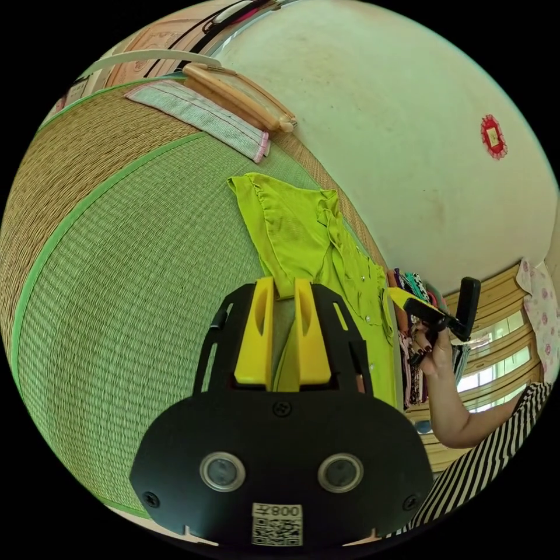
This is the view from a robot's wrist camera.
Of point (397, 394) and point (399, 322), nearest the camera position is point (397, 394).
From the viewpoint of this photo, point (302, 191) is 47.9 centimeters away.
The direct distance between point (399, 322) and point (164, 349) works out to 143.8 centimeters.
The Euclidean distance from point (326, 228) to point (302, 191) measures 14.5 centimeters.
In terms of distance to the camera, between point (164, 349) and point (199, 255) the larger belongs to point (199, 255).
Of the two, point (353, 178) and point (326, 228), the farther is point (353, 178).
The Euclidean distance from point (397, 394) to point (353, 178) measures 137.5 centimeters.
